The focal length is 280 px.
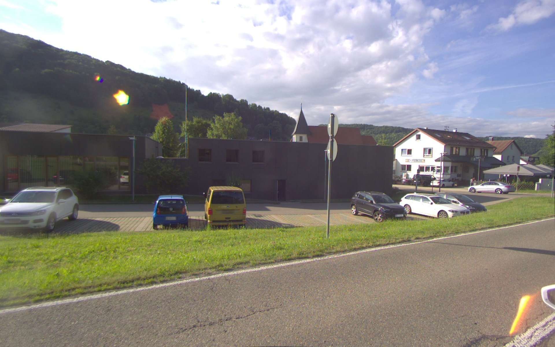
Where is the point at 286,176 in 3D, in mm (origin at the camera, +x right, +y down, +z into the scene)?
(630, 126, 28634)

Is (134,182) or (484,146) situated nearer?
(134,182)

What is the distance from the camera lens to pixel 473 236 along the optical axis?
7187 millimetres

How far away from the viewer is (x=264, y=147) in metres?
27.8

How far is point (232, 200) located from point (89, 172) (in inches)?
583

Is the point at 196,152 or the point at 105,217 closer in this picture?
the point at 105,217

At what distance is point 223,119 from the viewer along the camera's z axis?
6581 centimetres

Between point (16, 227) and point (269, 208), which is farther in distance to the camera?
point (269, 208)

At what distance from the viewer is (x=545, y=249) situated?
5941 millimetres

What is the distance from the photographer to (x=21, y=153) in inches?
881

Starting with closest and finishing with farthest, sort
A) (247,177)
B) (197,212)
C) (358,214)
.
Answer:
1. (197,212)
2. (358,214)
3. (247,177)

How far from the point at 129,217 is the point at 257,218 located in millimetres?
6902

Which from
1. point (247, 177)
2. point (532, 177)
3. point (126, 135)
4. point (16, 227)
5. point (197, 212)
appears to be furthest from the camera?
point (532, 177)

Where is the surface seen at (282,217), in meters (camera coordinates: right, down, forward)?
(0.18, 2.41, 16.95)

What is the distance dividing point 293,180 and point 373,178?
9.52 m

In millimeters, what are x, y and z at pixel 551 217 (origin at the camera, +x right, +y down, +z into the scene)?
(10340, 1536, 10845)

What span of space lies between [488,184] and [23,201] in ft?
140

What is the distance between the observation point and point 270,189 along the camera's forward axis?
2827 cm

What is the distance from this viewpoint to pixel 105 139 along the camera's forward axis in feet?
77.6

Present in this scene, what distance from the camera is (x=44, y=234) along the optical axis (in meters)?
10.9

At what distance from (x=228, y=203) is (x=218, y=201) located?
45 cm

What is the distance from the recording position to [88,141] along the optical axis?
2330cm

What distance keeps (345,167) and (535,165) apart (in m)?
35.7
